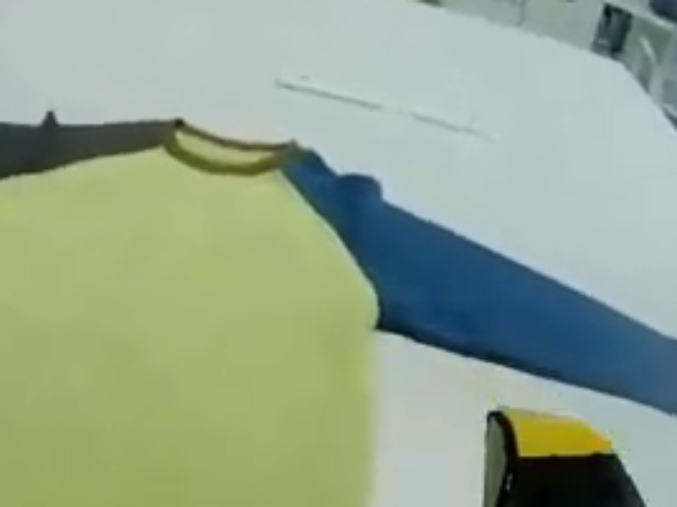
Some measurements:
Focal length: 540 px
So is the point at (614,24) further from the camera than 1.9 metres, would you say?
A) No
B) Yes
B)
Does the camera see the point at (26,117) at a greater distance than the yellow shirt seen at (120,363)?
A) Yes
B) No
A)
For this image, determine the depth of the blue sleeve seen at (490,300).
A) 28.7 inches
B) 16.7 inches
B)
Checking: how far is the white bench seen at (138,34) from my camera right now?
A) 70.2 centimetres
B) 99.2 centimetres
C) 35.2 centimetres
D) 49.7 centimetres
A)
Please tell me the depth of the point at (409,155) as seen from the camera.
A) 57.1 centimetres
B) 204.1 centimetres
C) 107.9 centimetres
A)
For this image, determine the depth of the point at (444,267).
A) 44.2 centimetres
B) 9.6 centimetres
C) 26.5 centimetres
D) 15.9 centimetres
A)
